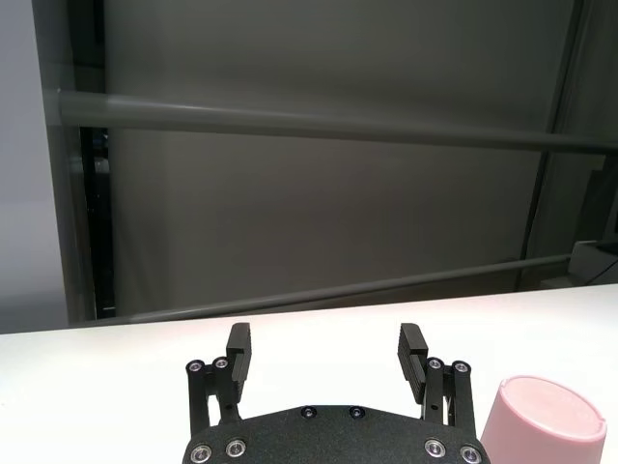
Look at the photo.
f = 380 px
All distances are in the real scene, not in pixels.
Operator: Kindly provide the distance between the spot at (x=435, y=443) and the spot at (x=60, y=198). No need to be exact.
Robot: 485 mm.
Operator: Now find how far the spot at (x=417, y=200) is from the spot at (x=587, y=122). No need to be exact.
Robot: 786 mm.
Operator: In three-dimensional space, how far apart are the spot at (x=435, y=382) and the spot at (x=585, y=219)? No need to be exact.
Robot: 1420 mm.
